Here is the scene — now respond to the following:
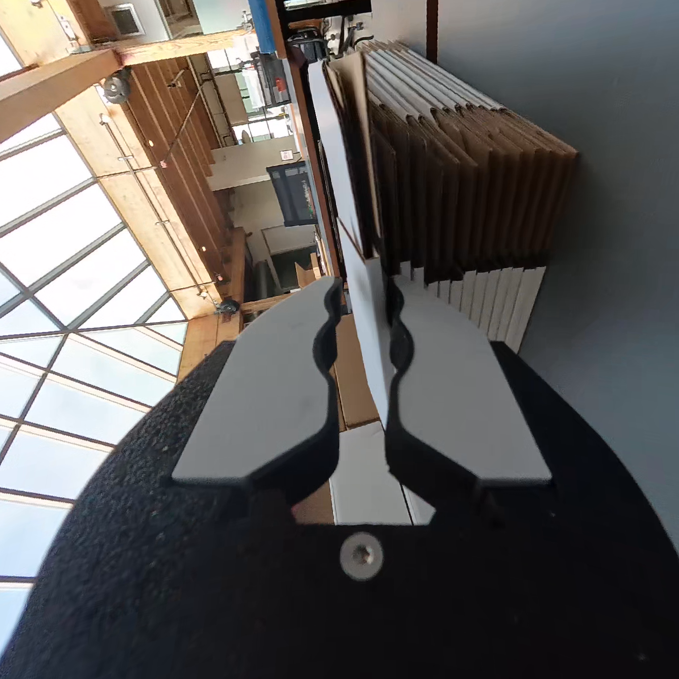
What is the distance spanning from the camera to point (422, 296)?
0.110 m

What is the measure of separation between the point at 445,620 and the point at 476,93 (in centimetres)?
21.1

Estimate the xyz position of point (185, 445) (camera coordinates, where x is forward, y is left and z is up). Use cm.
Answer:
(7.2, 2.8, -1.9)

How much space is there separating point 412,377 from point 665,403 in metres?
0.099

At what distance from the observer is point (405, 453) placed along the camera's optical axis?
7.3 centimetres

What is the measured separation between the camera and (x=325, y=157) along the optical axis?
1.553 metres

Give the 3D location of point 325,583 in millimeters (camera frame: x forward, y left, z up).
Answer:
(50, 1, -31)

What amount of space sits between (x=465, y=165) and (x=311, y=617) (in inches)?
5.25

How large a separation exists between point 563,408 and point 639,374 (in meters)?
0.079

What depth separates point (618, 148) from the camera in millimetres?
105

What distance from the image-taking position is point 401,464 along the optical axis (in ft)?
0.245

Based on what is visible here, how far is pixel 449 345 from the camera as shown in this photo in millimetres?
91

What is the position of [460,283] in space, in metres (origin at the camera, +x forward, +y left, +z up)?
(0.160, -0.057, 0.027)

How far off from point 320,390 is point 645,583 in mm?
60

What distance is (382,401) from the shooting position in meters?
0.164

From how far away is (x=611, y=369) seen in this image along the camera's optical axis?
0.135 meters

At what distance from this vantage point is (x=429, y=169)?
127mm
